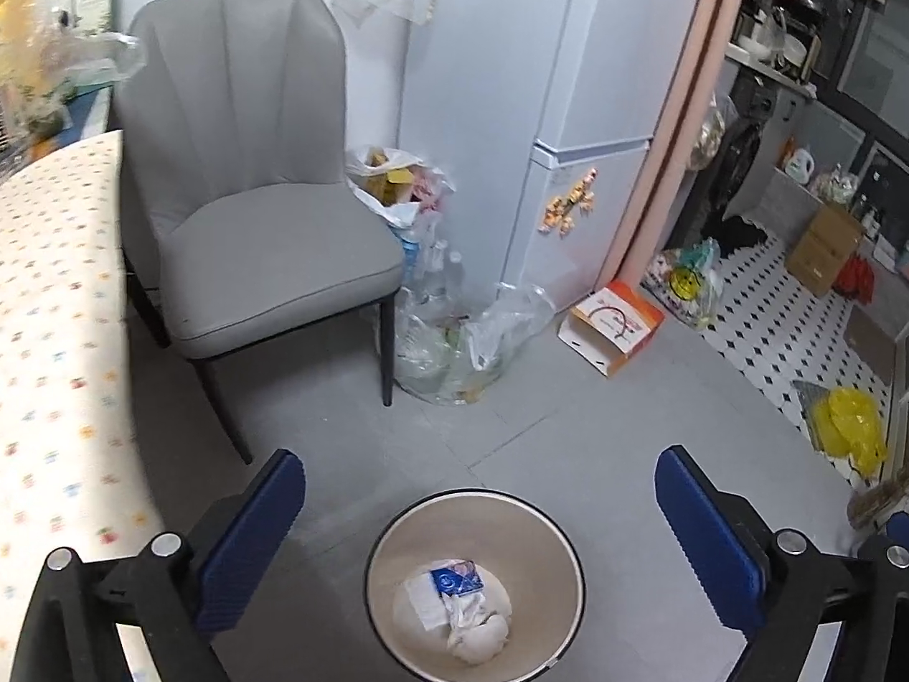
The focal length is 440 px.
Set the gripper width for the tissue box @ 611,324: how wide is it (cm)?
21.7 cm
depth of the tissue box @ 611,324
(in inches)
48.0 in
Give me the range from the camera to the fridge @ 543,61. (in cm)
72.8 cm
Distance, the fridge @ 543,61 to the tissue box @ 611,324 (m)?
0.745 m
